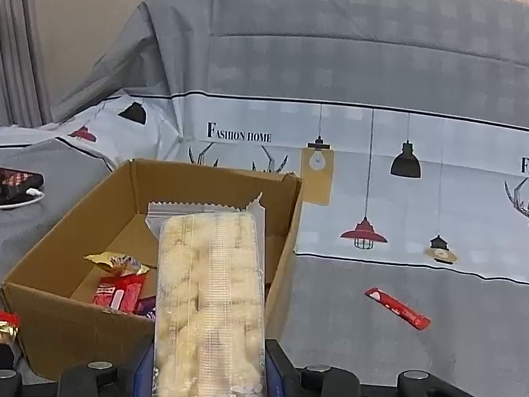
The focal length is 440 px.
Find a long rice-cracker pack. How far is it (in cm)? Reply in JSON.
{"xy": [212, 315], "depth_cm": 14.0}
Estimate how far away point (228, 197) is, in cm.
68.7
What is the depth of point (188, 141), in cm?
83.6
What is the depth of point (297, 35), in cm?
75.6
